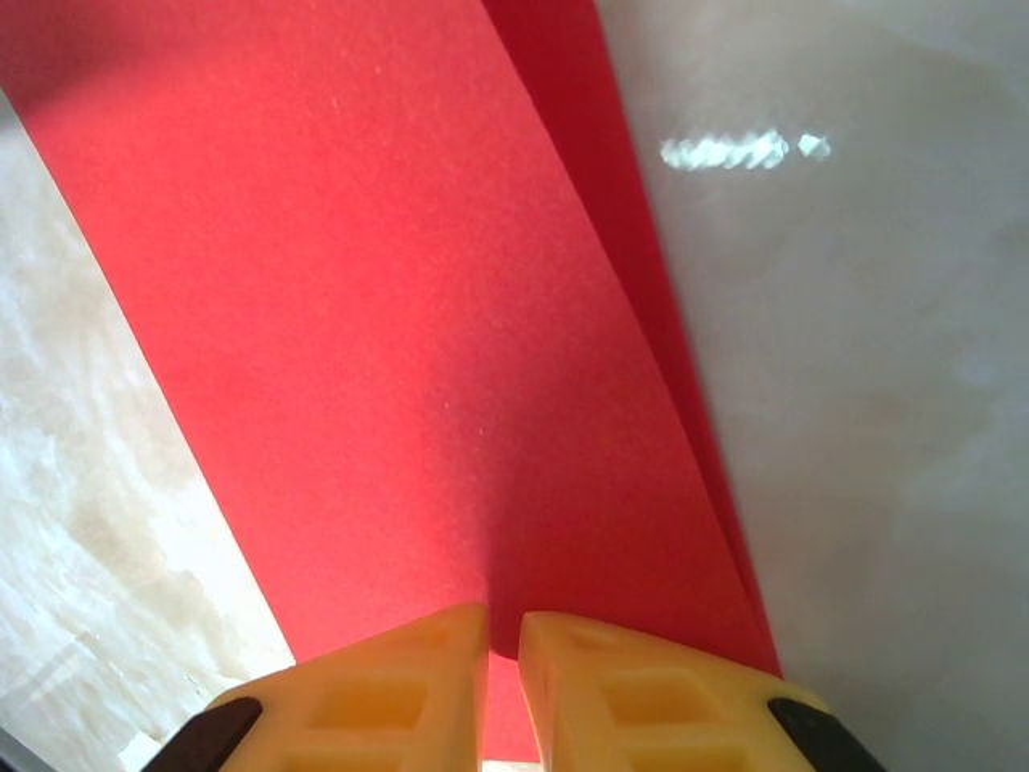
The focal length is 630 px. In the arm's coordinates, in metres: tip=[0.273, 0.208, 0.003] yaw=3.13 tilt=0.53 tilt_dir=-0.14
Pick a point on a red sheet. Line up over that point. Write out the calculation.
Red sheet: at (323, 200)
Spot straight below the gripper: (519, 631)
Gap right in the picture: about -0.025 m
Gap up in the picture: about 0.061 m
Picture right, in the arm's axes = (cos(yaw), sin(yaw)) = (cos(3.13), sin(3.13)) = (-1.000, 0.012)
Picture up, in the arm's axes = (-sin(yaw), cos(yaw)) = (-0.012, -1.000)
Move = gap right * picture right + gap up * picture up = -0.025 * (-1.000, 0.012) + 0.061 * (-0.012, -1.000) = (0.024, -0.061) m
Goal = tip + move = (0.273, 0.208) + (0.024, -0.061) = (0.297, 0.147) m
Length of the move = sqrt(0.024^2 + (-0.061)^2) = 0.066 m
Lined up before moving (within 0.02 m)? 0.066 >= 0.02, so no
